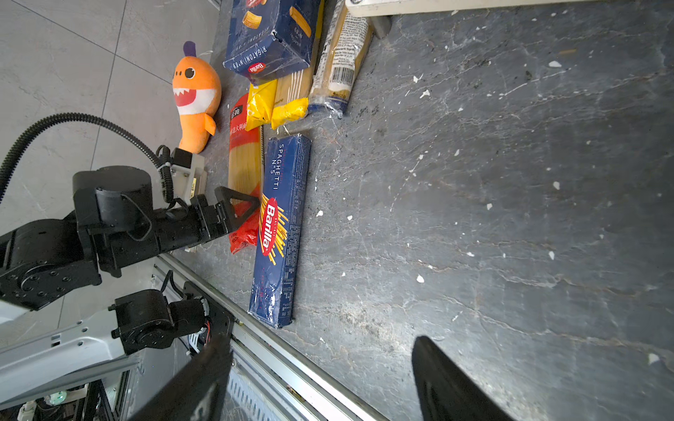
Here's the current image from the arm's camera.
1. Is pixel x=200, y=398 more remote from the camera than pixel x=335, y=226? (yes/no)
No.
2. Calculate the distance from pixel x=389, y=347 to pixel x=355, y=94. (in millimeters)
I'd say 315 mm.
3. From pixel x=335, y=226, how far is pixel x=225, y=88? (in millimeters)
Just about 459 mm.
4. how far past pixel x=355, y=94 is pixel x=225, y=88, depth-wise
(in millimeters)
Roughly 232 mm farther from the camera.
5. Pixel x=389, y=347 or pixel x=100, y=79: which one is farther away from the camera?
Pixel x=100, y=79 is farther.
